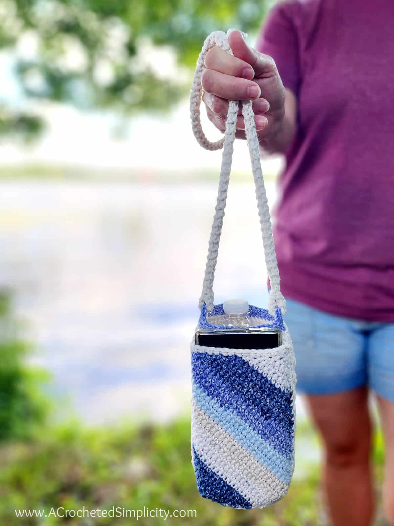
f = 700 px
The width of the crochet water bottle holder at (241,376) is 3.6 inches.
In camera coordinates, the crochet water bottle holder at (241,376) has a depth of 25.0 inches.
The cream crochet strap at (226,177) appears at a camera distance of 24.9 inches.
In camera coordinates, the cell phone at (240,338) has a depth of 24.9 inches.
